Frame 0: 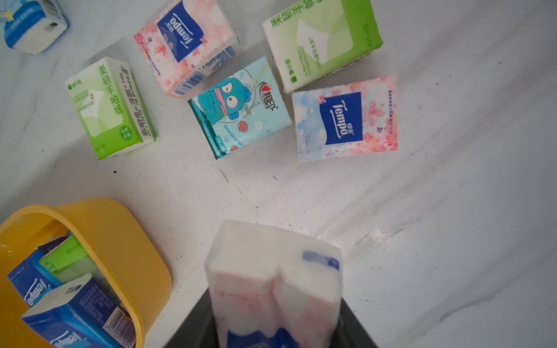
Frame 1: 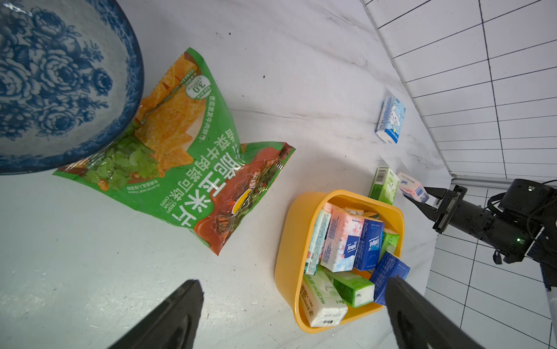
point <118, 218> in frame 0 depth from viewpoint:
202 mm.
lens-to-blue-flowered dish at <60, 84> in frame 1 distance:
140 mm.
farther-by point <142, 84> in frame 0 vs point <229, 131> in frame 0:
30 mm.
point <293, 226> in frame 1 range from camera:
246 mm.
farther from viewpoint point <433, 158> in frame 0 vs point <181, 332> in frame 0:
Point <433, 158> in frame 0.
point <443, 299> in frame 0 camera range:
198 mm.
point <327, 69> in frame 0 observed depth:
149 mm.
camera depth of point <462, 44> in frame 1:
361 mm.
